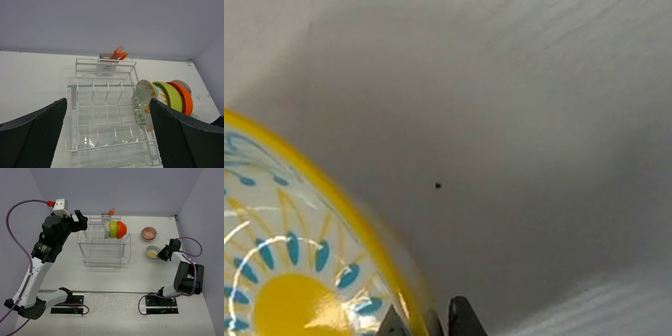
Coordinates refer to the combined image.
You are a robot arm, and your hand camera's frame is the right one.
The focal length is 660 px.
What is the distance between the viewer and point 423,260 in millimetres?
171

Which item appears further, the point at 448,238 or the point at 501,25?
the point at 448,238

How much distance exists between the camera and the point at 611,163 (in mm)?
143

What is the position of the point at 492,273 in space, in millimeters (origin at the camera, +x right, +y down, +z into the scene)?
(11, 27, 164)

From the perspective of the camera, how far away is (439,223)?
6.51 inches

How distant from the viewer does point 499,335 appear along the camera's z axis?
0.17 m

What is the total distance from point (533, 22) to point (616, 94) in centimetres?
2.3

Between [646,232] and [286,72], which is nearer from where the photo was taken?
[646,232]

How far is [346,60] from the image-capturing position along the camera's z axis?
162mm

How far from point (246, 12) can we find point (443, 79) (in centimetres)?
5.6

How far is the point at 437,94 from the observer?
0.15 metres

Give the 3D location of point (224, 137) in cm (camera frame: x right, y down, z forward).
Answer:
(-4.6, -0.6, 13.6)

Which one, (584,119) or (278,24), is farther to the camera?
(278,24)

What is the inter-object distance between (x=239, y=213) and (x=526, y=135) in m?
0.07

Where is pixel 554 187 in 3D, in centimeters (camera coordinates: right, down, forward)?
(2.4, 0.4, 15.0)

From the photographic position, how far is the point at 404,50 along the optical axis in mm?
155

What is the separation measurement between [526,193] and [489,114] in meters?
0.02

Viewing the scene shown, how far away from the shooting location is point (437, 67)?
153 mm

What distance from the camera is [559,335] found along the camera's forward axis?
0.530 ft

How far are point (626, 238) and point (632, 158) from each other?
1.9cm
